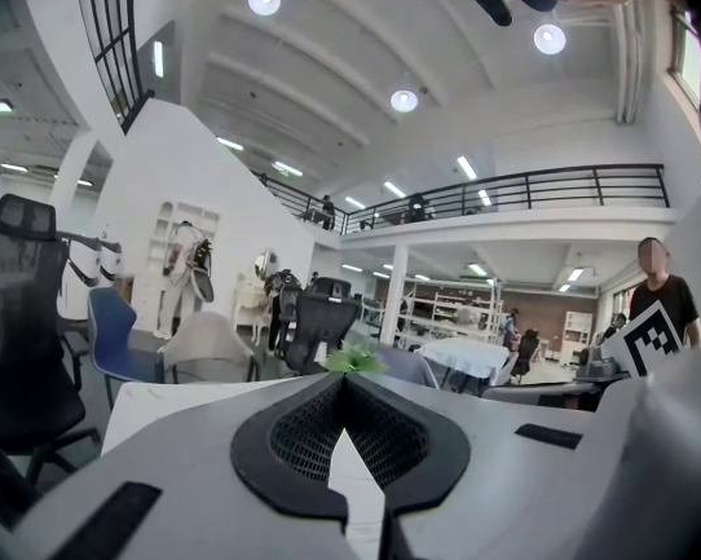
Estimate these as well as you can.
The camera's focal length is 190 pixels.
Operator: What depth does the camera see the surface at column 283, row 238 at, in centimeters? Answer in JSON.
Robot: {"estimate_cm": 346}
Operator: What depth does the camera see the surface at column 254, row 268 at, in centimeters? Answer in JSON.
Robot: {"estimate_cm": 309}
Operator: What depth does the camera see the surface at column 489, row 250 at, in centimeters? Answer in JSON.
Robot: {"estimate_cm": 360}
